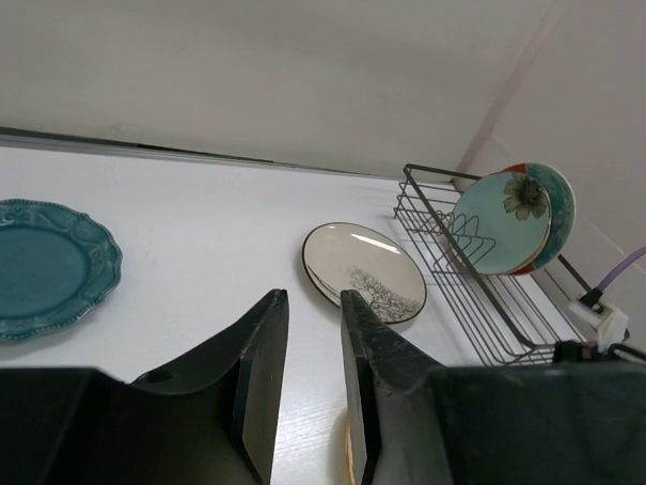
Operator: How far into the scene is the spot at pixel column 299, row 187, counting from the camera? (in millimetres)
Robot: 796 millimetres
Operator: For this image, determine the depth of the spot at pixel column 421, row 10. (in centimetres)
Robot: 74.5 centimetres
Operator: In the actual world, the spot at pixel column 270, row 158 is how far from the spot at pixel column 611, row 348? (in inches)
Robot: 25.8 inches
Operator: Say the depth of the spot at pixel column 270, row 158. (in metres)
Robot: 0.850 metres
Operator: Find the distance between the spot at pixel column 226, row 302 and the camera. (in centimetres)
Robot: 54.0 centimetres
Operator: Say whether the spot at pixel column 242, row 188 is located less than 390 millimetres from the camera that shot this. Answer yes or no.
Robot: No
